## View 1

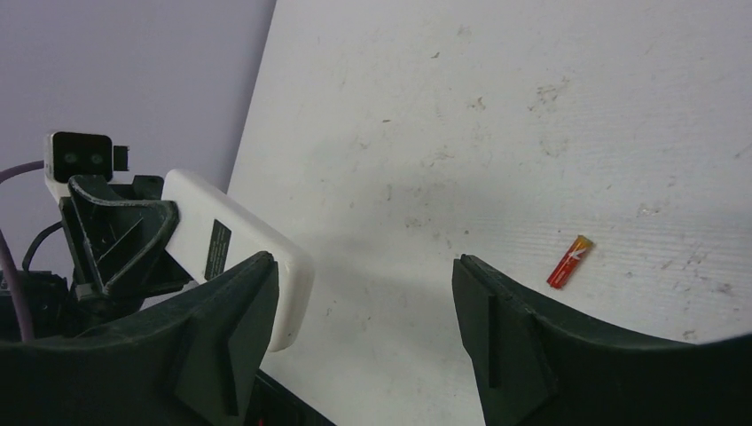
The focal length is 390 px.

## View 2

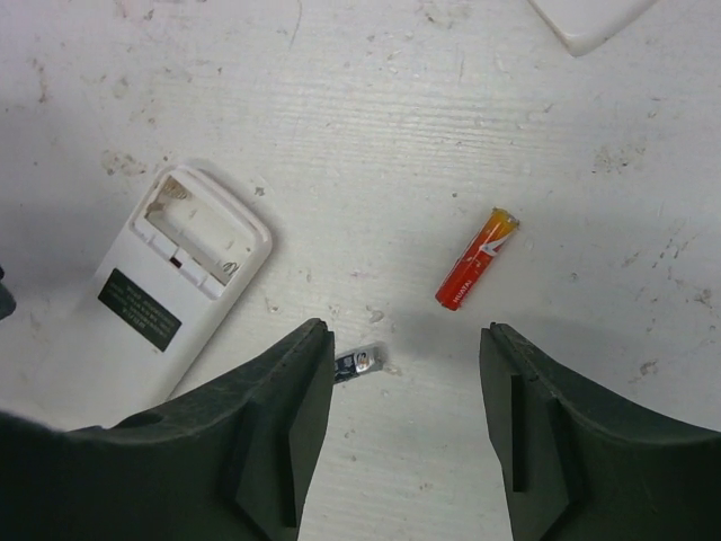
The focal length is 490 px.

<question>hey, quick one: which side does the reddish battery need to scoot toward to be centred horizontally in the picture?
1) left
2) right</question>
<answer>1</answer>
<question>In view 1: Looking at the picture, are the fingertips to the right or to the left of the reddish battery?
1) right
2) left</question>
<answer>2</answer>
